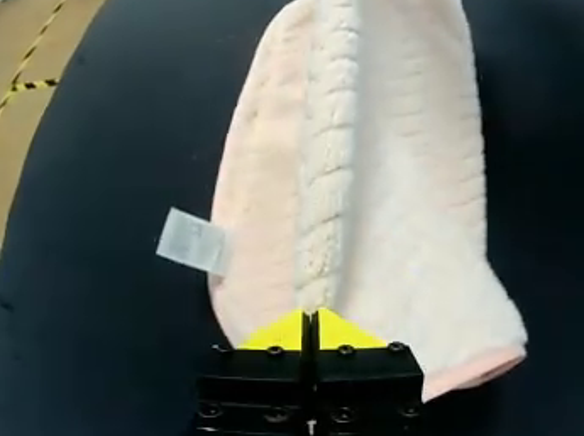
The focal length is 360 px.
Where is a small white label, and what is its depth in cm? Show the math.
Location: (193, 240)
Endpoints: (187, 266), (206, 220)
Size in pixels = √((206 - 187)² + (266 - 220)²) = 50 px
Real size ≈ 3.4 cm
Distance = focal length × real size / size in pixels = 360 × 3.4 / 50 = 24.5 cm
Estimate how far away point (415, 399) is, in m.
0.068
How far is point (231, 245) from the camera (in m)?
0.237
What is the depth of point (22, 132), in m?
1.210
